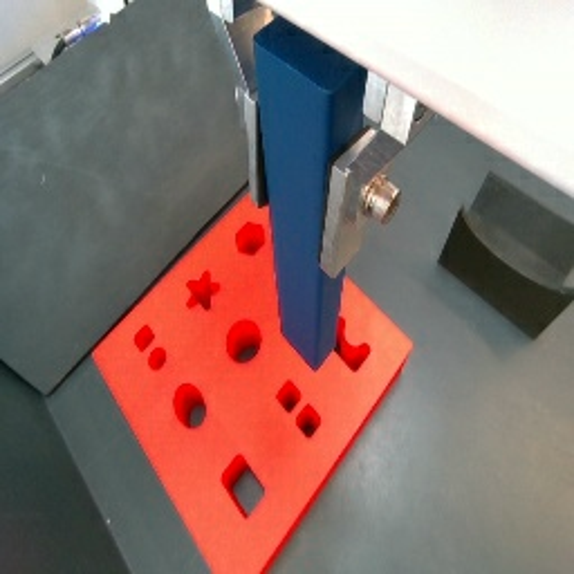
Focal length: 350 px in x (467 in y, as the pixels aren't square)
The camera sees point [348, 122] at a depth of 114 millimetres.
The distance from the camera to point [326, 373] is 330 millimetres.
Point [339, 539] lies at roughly 319 millimetres from the camera.
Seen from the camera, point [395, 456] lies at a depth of 343 millimetres.
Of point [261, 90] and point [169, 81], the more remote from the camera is point [169, 81].
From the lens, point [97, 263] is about 403 millimetres away.
